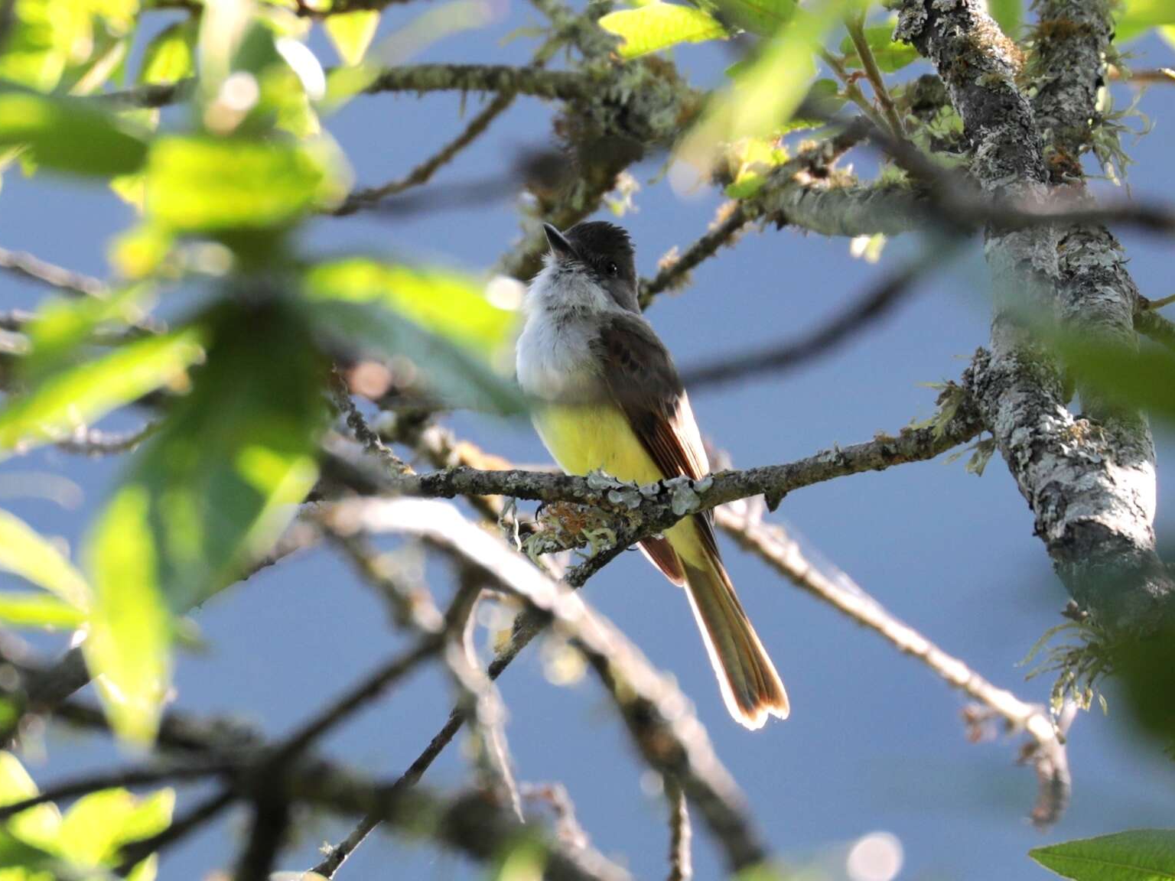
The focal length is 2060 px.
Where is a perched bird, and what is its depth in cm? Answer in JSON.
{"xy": [636, 433], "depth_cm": 69.0}
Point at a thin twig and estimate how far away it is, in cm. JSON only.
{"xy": [912, 646], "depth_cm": 60.4}
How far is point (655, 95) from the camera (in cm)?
60.6
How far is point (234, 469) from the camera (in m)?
0.299
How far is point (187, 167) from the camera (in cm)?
29.9
